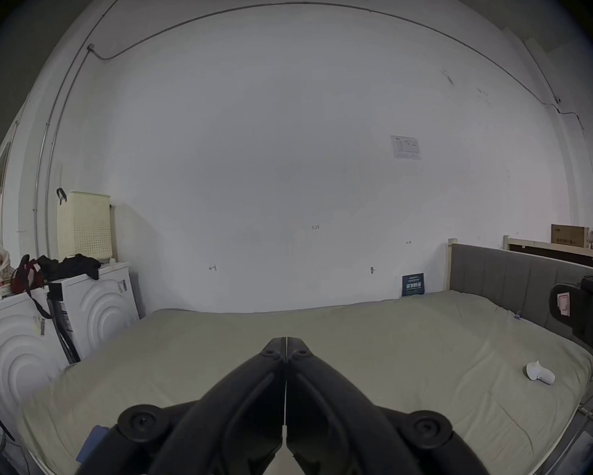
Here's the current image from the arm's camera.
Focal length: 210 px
Operator: What is the distance between the camera and the spot at (317, 353)?
Robot: 65.9 cm.
Operator: More than 200 cm between the camera and the spot at (421, 247)?
Robot: No.
Operator: Of the spot at (454, 354) and the spot at (135, 126), which is a longer way from the camera?
Robot: The spot at (135, 126).
Operator: How much farther than the spot at (392, 315) is the spot at (305, 158) from the camera?
Robot: 26.8 cm.
Operator: Distance from the spot at (135, 126) to the spot at (392, 315)?
Robot: 213.2 cm.
Operator: Camera-to-spot at (156, 308) range?
Robot: 114.8 cm.
Operator: What distance separates the spot at (421, 247) from the spot at (317, 353)?
Robot: 99.5 cm.
